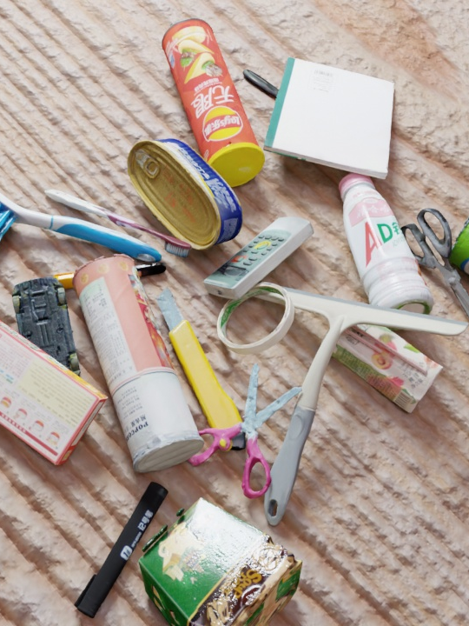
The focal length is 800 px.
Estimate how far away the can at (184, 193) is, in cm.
89.2
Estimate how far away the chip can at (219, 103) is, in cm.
97.0
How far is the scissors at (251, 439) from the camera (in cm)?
77.7
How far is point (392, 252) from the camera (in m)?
0.88
